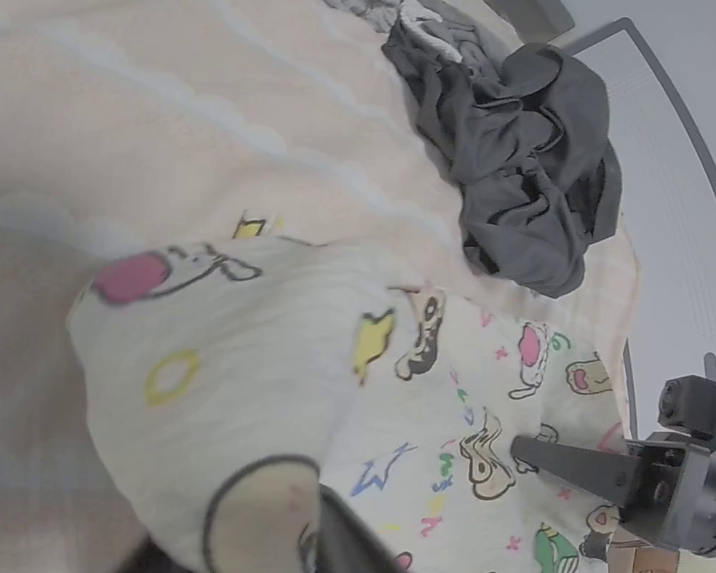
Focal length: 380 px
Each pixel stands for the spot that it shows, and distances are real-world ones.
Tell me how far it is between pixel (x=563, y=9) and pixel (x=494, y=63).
Around 141.3 cm.
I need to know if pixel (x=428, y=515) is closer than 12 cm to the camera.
No.
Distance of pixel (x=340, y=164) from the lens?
Around 21.5 cm.
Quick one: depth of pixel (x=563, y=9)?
Around 130.0 cm.
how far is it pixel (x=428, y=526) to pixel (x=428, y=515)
Around 0.5 cm.
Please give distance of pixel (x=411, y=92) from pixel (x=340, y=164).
Around 17.6 cm.
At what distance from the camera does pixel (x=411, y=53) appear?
Around 32.9 cm.
